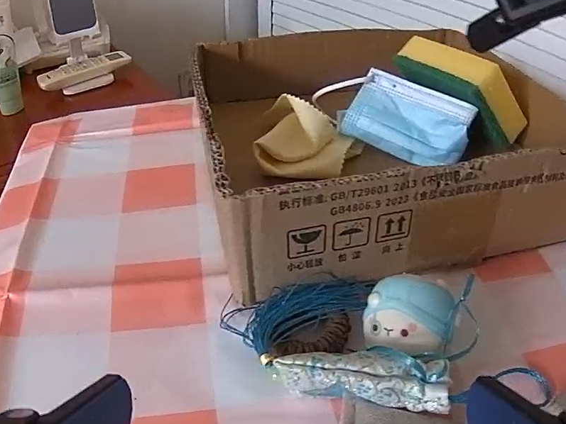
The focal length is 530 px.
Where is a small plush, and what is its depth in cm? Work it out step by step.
Pixel: (410, 315)
Edges: (367, 303), (453, 330)
Span in the image = sqrt((453 - 367)^2 + (330 - 303)^2) = 90 px
Real span ≈ 4.3 cm
Depth = focal length * real span / span in the image = 530 * 4.3 / 90 = 25.3 cm
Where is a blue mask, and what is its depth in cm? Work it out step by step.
Pixel: (413, 123)
Edges: (353, 101), (467, 143)
Span in the image = sqrt((467 - 353)^2 + (143 - 101)^2) = 121 px
Real span ≈ 8.8 cm
Depth = focal length * real span / span in the image = 530 * 8.8 / 121 = 38.5 cm
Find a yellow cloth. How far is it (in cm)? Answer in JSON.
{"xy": [303, 145], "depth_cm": 35.9}
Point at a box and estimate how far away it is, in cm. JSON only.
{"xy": [374, 222], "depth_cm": 27.4}
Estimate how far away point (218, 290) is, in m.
0.305
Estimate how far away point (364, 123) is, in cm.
36.8
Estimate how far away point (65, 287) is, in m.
0.302
